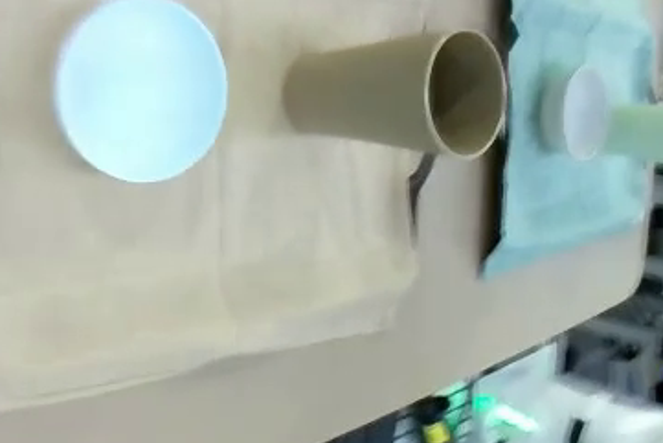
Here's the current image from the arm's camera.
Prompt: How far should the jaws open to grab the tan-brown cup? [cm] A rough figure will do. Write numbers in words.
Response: seven centimetres

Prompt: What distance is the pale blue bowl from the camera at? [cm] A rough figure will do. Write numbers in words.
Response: thirty-nine centimetres

